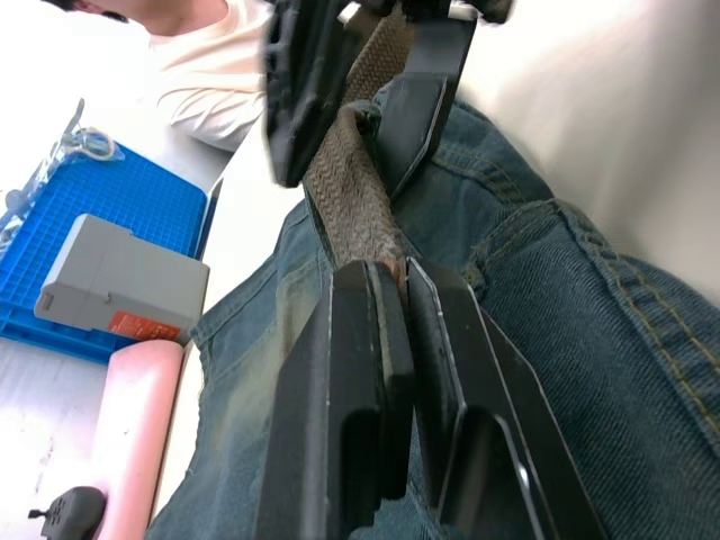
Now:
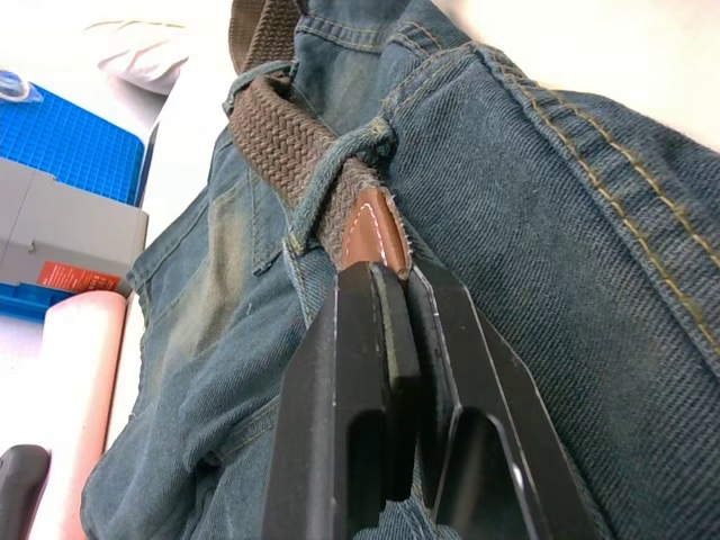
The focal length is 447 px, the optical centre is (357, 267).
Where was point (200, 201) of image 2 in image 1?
[265, 270]
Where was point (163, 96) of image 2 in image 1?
[229, 152]
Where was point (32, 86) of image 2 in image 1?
[116, 145]
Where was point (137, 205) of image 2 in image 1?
[198, 256]
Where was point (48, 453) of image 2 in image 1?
[105, 498]
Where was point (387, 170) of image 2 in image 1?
hidden
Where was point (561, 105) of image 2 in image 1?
[644, 290]
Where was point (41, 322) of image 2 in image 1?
[105, 364]
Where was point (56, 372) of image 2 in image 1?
[116, 417]
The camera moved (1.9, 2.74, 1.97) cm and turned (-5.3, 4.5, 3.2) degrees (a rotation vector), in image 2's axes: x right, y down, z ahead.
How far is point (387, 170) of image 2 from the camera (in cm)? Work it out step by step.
Same point in image 1: hidden, so can't triangulate
Depth by eye ≈ 12.5 cm
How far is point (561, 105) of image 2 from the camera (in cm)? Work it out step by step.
Same point in image 1: (644, 290)
Lens distortion: small
Without the rotation = (644, 290) rotated by (5.3, -4.5, -3.2) degrees = (597, 234)
Shift in y = 234 - 105 = 129 px
Pixels from centre = 234 - 267 = -33 px
Depth = (focal length × move down - pixels from centre × move ahead) / shift = (447 × 2.74 - (-33) × 1.97) / 129 = (1224.78 - (-65.01)) / 129 = 1289.79 / 129 = 10.0 cm
